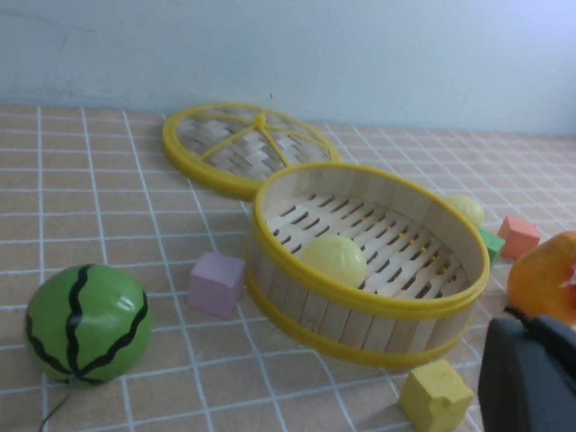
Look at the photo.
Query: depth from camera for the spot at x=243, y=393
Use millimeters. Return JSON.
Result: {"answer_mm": 367}
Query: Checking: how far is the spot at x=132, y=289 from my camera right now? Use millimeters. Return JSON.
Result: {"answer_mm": 337}
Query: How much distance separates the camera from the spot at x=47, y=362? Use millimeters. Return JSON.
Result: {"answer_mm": 313}
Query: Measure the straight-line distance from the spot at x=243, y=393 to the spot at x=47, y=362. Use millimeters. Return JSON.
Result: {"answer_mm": 124}
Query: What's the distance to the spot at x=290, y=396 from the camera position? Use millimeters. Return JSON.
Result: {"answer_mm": 372}
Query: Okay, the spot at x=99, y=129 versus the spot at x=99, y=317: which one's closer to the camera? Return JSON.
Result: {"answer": "spot at x=99, y=317"}
